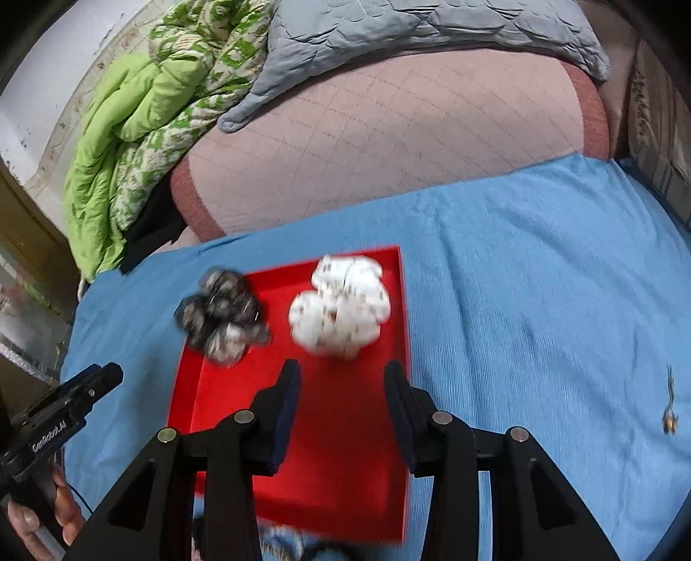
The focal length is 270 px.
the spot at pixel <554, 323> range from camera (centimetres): 17.2
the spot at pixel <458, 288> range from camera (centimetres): 22.7
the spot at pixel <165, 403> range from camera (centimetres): 26.5
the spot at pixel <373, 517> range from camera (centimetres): 14.6
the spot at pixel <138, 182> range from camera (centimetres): 34.5
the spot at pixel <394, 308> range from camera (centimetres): 23.5
